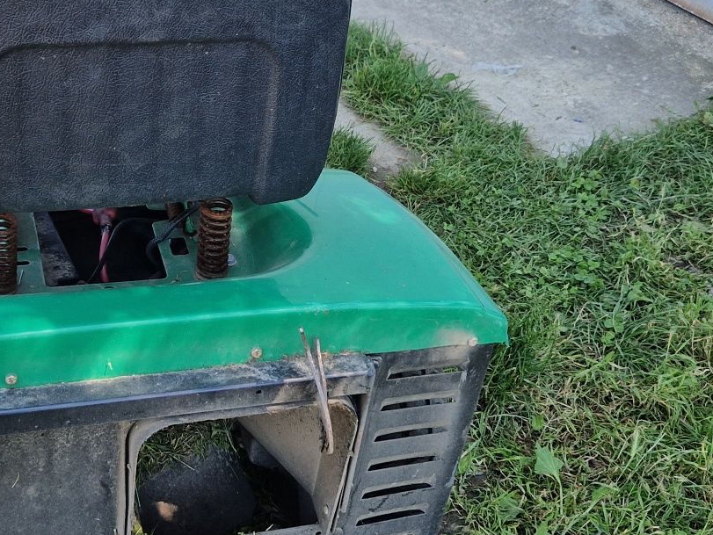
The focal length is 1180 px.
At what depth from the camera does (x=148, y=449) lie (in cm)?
226

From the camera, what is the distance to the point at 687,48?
4.19 meters

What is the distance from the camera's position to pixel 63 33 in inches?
53.7

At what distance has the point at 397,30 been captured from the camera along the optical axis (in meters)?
4.10

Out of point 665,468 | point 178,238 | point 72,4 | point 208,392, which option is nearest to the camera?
point 72,4

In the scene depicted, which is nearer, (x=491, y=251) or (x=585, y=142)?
(x=491, y=251)

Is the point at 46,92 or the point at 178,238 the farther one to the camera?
the point at 178,238

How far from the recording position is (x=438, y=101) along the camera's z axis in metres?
3.64

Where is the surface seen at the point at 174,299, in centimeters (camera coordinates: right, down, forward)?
(-26, 4, 166)

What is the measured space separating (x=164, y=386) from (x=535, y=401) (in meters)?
1.24

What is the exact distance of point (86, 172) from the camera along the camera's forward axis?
4.91ft

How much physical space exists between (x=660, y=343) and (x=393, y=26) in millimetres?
1714

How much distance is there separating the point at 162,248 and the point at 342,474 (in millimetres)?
512

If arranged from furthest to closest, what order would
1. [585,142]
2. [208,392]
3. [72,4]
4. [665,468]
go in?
1. [585,142]
2. [665,468]
3. [208,392]
4. [72,4]

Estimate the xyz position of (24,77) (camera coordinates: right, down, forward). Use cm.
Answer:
(-40, -23, 139)

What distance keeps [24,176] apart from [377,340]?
0.56 metres

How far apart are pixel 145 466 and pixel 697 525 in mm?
1133

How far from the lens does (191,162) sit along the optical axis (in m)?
1.54

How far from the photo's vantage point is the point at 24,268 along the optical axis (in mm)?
1973

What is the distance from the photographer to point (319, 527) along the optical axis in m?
1.93

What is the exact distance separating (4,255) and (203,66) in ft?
1.49

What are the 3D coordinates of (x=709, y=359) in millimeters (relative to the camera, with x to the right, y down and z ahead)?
(828, 216, 2853)

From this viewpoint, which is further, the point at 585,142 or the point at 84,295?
the point at 585,142
